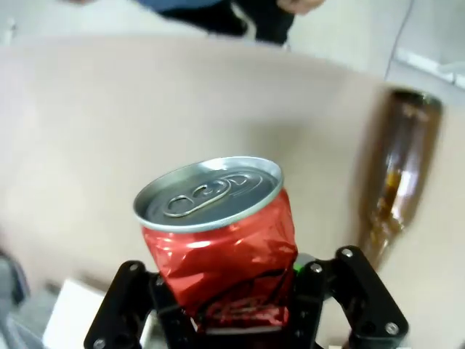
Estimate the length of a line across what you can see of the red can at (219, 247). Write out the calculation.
Actual size ≈ 5.7 cm
Edge pixels: (155, 261), (293, 233)
Size in pixels = √((293 - 155)² + (261 - 233)²) = 141 px
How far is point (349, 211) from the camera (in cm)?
23.1
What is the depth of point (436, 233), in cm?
22.3
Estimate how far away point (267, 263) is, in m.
0.098
